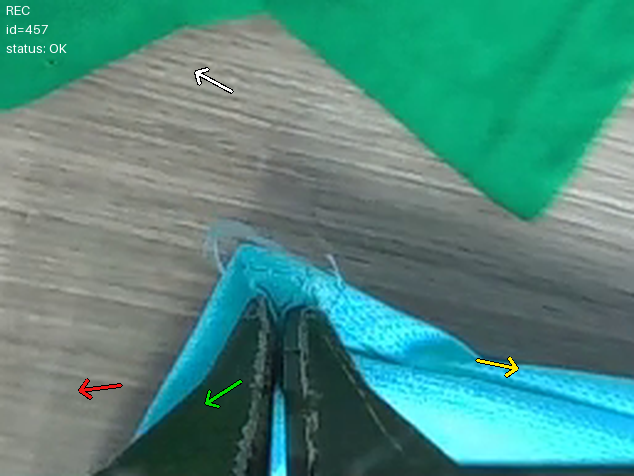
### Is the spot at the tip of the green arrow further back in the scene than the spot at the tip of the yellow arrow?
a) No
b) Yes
a) No

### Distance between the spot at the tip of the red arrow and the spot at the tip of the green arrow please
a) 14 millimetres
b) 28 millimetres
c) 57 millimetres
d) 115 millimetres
d) 115 millimetres

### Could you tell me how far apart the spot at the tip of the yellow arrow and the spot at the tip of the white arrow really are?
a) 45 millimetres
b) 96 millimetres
b) 96 millimetres

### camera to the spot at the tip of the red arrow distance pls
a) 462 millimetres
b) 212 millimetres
b) 212 millimetres

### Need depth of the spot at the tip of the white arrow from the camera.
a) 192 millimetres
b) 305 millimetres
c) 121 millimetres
a) 192 millimetres

